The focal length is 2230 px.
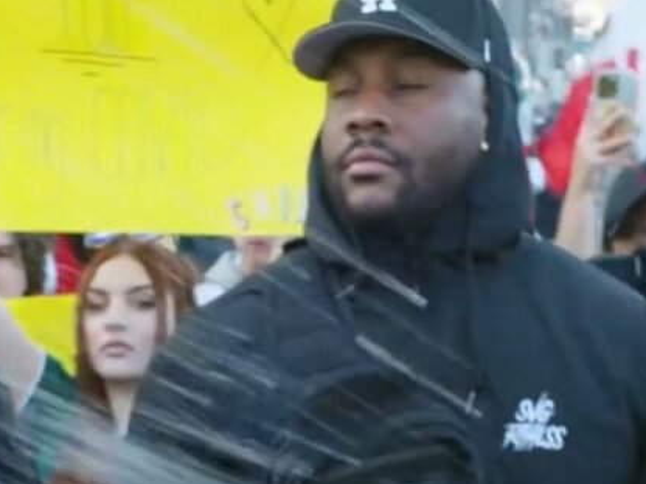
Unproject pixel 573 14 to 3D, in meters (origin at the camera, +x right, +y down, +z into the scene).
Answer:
(3.28, -2.98, 29.82)

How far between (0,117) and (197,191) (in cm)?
45

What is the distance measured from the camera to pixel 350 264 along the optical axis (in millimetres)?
3726

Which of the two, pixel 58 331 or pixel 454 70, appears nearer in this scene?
pixel 454 70

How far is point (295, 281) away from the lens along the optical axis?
3.73m

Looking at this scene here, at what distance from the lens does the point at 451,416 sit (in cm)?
353

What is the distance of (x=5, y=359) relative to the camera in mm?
4281

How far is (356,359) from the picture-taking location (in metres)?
3.58

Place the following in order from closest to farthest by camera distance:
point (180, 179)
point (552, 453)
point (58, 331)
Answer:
point (552, 453), point (180, 179), point (58, 331)

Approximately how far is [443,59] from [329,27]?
0.20 meters

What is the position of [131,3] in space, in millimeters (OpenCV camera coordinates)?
(-409, -508, 4769)

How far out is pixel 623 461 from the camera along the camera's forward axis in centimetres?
369

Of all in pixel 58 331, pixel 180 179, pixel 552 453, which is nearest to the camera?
pixel 552 453

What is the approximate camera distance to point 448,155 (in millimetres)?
3740

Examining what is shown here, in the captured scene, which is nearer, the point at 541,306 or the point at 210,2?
the point at 541,306

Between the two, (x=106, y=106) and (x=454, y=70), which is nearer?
(x=454, y=70)

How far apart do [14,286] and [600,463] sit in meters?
2.99

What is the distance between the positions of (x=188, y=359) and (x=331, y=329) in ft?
0.78

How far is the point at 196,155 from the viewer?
4.75m

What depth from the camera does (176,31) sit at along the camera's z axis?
4.81 meters

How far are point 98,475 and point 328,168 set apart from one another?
3.50 ft

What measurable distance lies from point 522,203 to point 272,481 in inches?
27.4

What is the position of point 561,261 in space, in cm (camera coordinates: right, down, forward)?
(40, 3, 385)
